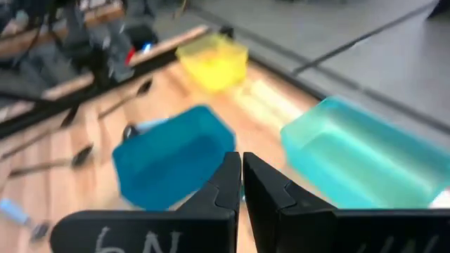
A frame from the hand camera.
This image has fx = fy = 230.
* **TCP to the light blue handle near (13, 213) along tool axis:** 19.0 cm
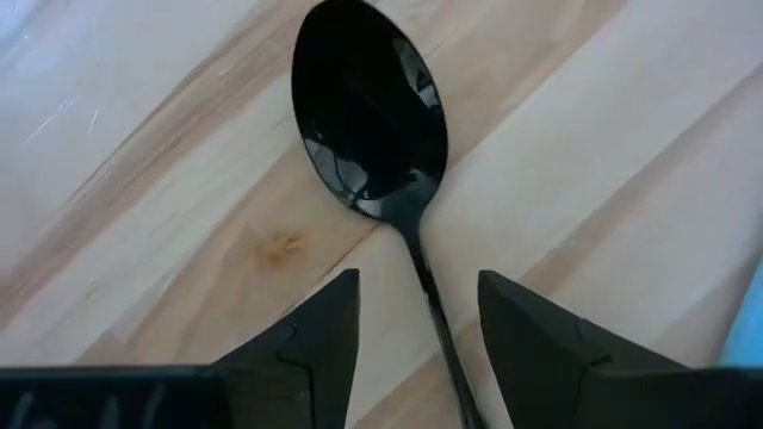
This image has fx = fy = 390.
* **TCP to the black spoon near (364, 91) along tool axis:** 3.1 cm
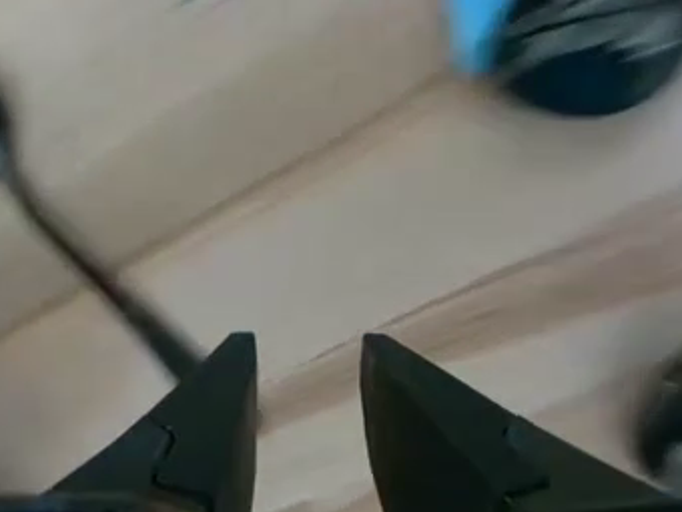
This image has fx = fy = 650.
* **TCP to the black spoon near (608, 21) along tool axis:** 5.3 cm
